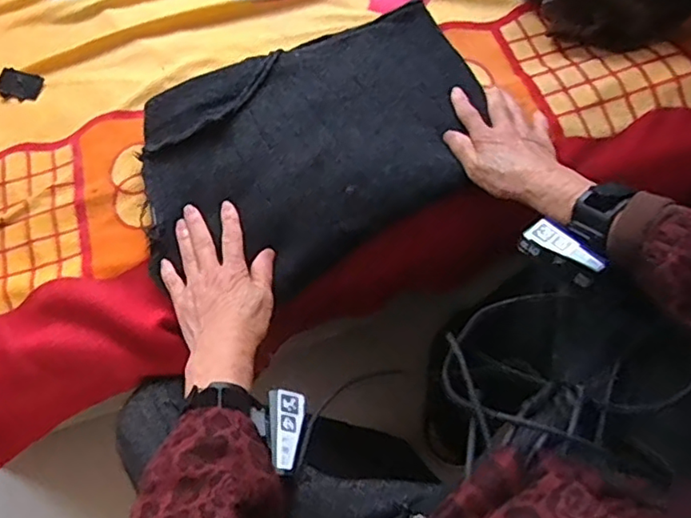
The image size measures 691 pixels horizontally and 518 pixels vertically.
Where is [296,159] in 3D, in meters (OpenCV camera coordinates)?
(-0.053, -0.104, 0.600)

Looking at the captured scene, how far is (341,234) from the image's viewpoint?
57.1 centimetres

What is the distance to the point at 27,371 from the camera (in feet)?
1.85

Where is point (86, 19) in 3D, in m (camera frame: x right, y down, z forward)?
(-0.352, -0.324, 0.735)

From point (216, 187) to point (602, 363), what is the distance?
39.6 cm

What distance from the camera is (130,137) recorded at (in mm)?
654

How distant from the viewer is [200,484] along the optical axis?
1.219ft

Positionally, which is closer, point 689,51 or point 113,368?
point 113,368

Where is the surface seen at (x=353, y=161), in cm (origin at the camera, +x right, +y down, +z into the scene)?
(0.5, -10.2, 60.5)

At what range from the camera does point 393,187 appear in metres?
0.61

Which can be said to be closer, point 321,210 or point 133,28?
point 321,210

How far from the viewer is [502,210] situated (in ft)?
2.23

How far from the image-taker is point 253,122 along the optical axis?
61.6cm

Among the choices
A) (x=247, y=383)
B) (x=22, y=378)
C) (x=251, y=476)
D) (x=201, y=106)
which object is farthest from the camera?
(x=201, y=106)

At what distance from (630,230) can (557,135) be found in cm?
21.1

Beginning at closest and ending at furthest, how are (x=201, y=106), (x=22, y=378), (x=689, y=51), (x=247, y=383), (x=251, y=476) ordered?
(x=251, y=476) < (x=247, y=383) < (x=22, y=378) < (x=201, y=106) < (x=689, y=51)

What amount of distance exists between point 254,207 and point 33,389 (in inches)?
11.38

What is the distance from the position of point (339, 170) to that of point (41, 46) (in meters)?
0.45

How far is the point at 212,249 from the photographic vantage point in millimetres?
582

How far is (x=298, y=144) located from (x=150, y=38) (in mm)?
280

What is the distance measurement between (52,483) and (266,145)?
2.069 feet

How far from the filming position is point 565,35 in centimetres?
73.5
